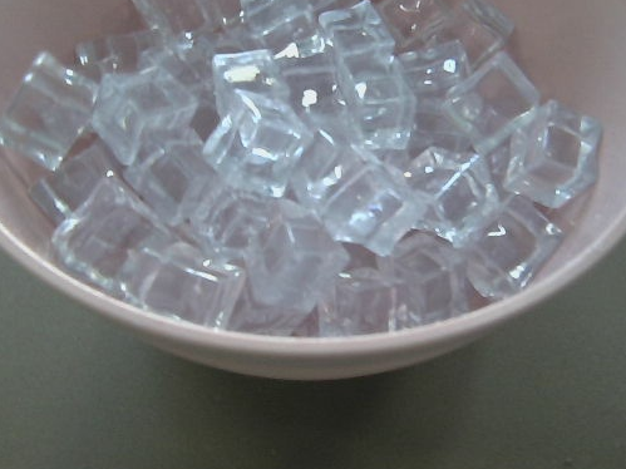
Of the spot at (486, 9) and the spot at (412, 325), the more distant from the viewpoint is the spot at (486, 9).
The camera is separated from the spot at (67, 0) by 20.9 cm.
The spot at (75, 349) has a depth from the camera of 20.5 cm.
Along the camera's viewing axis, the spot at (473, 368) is 21.7 cm out.
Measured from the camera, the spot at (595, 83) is 19.1 cm away.
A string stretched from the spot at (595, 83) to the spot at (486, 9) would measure 5.4 cm.
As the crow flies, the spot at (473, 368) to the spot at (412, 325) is 7.0 cm.
